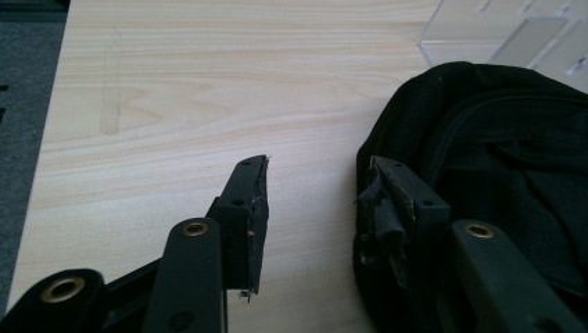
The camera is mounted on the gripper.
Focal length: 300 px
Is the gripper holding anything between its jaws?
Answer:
No, the jaws are open with nothing between them.
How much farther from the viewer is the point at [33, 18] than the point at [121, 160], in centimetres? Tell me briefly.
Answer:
79.6 cm behind.
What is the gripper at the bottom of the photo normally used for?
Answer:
Grasping and picking up objects
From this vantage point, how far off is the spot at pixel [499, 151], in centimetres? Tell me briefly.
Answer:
That's 17.2 cm.
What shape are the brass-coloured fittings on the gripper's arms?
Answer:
Round, like rings
